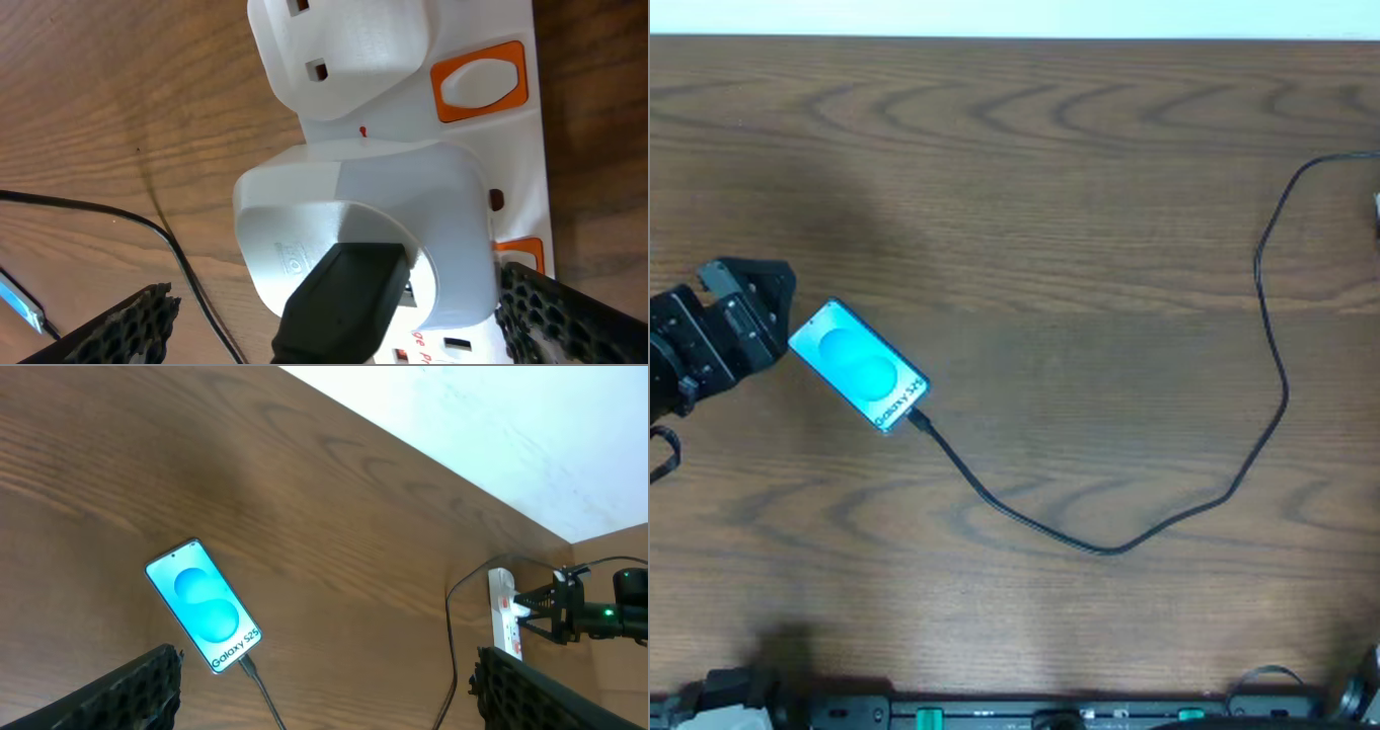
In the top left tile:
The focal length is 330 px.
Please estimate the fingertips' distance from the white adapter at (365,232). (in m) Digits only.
0.037
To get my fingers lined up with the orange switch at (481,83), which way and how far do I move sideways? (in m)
0.039 to the right
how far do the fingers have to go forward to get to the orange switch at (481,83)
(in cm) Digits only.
1.1
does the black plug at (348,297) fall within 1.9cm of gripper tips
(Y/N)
N
